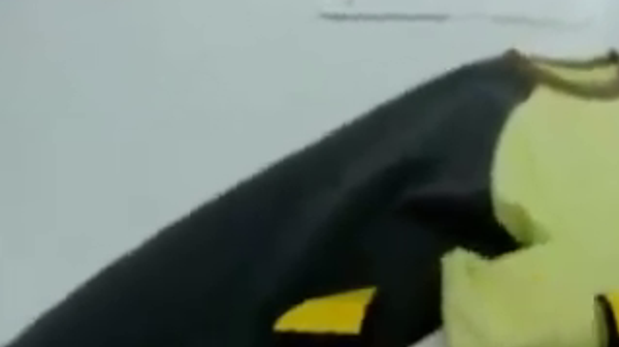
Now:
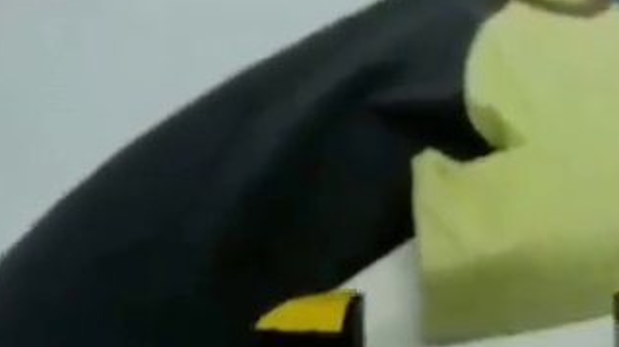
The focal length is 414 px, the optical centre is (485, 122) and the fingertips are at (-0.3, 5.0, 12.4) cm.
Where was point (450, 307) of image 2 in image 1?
out of view
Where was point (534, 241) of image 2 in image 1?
[557, 331]
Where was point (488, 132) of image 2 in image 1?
[514, 229]
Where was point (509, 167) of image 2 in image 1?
[534, 262]
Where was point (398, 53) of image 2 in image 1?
[430, 145]
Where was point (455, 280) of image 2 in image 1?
out of view
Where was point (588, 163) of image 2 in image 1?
[610, 253]
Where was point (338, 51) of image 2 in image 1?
[371, 144]
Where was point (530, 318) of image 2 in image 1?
out of view
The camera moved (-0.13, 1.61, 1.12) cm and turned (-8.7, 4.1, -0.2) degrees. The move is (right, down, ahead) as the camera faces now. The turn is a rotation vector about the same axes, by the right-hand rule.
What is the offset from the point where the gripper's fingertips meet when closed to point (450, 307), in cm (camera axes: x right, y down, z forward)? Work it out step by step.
Match in image 1: out of view, so can't triangulate
Estimated depth ≈ 13.3 cm
Right of the camera ≈ -1.2 cm
Down from the camera ≈ 6.4 cm
Offset = (right, down, depth) - fingertips = (-1.2, 6.4, 13.3) - (-0.3, 5.0, 12.4) = (-0.9, 1.4, 0.9) cm
Between the fingers? maybe
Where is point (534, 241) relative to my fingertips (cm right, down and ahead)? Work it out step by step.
Match in image 1: (557, 331)
Lens distortion: too large to triangulate
Estimated depth ≈ 15.1 cm
Right of the camera ≈ 1.9 cm
Down from the camera ≈ 4.5 cm
Offset = (right, down, depth) - fingertips = (1.9, 4.5, 15.1) - (-0.3, 5.0, 12.4) = (2.2, -0.5, 2.7) cm
Between the fingers? no
